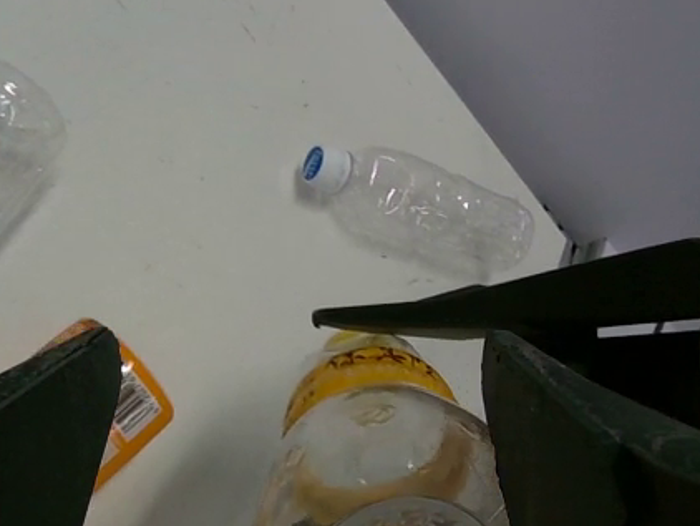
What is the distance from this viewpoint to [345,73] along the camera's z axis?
0.554m

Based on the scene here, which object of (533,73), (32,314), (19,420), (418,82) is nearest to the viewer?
(19,420)

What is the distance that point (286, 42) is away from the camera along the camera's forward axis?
1.696 feet

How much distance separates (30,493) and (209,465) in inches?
10.56

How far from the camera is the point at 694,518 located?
6.4cm

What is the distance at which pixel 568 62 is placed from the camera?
65.8 centimetres

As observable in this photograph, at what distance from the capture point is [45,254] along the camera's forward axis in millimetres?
334

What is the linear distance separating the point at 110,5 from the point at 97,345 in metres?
0.349

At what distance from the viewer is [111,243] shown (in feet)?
1.187

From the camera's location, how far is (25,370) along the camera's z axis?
4.35 inches

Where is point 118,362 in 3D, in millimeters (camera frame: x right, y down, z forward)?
(-54, 23, 150)

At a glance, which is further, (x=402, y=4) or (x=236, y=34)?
(x=402, y=4)

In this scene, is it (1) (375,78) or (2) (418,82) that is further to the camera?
(2) (418,82)

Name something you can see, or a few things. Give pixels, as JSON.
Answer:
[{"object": "clear white-capped bottle", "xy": [417, 206]}]

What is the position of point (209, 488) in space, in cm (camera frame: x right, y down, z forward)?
(-7.8, 12.5, 35.4)

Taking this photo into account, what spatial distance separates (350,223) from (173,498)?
0.235m

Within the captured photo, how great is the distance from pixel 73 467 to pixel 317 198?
37.0cm

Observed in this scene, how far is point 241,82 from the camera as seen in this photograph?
469 mm
